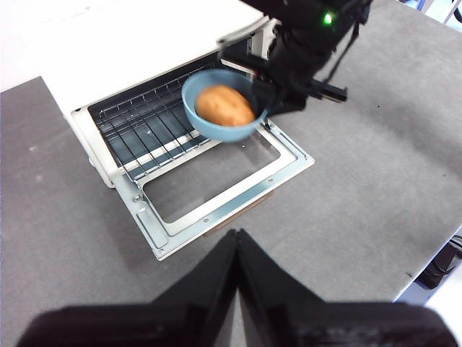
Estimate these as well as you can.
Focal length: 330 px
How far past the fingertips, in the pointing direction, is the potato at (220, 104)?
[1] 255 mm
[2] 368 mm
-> [2]
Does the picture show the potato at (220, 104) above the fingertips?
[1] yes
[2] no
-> [1]
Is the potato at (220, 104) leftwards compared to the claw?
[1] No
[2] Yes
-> [2]
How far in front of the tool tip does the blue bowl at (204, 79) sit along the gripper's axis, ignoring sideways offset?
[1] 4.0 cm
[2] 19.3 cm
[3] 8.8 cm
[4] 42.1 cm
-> [4]
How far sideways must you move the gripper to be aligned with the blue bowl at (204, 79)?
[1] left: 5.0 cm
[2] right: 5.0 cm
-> [1]
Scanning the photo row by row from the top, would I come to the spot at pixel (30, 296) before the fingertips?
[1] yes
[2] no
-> [2]
